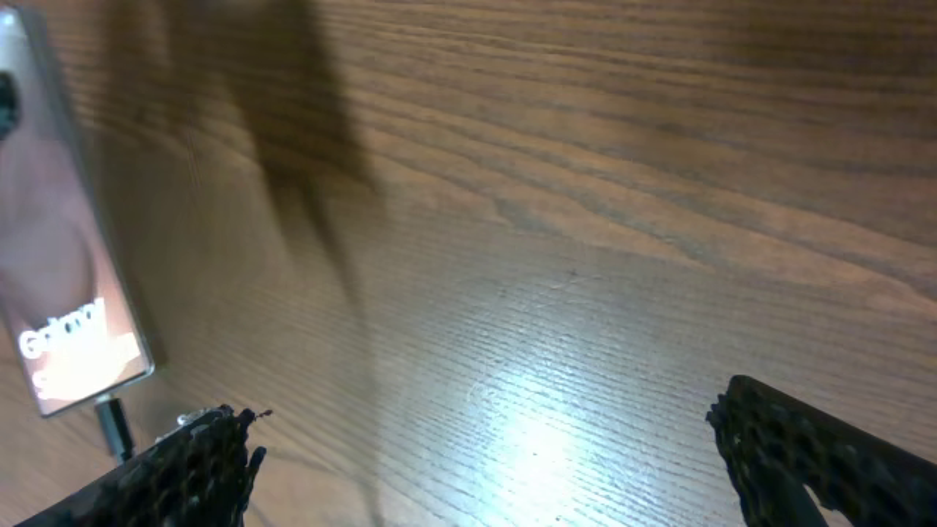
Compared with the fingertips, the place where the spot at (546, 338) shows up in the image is higher.
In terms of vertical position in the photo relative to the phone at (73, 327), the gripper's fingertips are further down.
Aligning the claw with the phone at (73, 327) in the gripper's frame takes 16.1 cm to the left and 3.4 cm down.
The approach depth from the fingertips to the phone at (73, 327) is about 9.2 cm.
